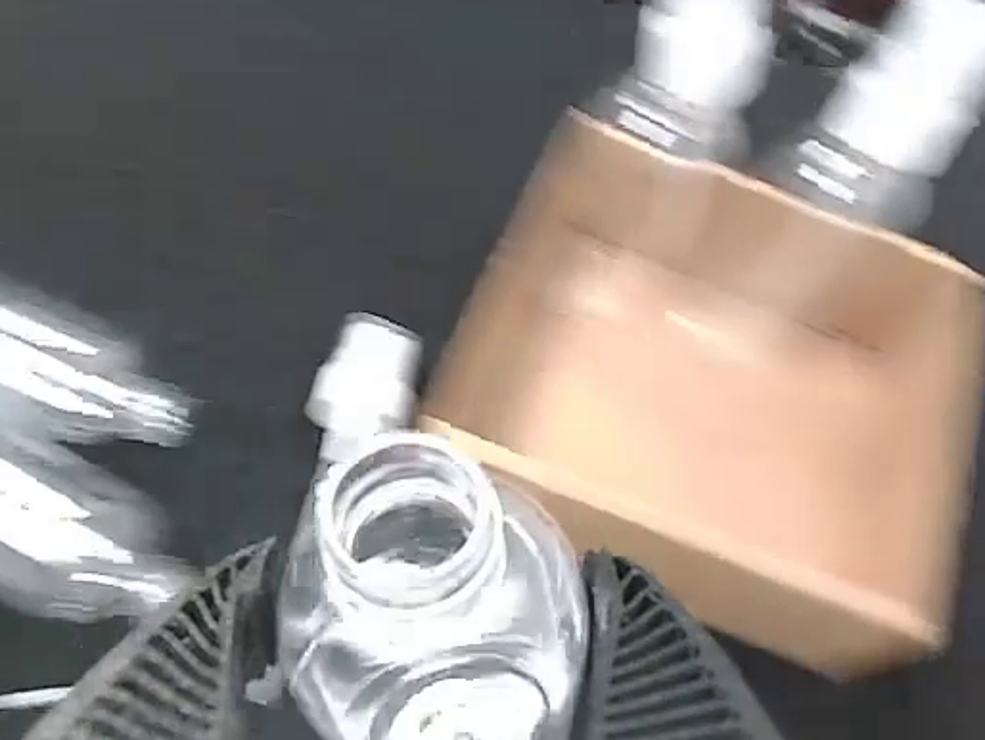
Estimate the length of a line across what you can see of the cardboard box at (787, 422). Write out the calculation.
Actual size ≈ 19.5 cm
Edges: (473, 293), (969, 498)
Size in the image = √((969 - 473)² + (498 - 293)²) = 537 px
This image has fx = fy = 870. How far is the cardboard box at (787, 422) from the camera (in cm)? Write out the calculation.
Depth = focal length · actual size / size in the image = 870 · 19.5 / 537 = 31.6 cm
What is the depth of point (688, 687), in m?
0.098
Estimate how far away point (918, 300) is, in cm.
31.7
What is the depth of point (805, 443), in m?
0.317
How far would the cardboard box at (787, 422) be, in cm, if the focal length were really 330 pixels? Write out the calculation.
Depth = focal length · actual size / size in the image = 330 · 19.5 / 537 = 12.0 cm
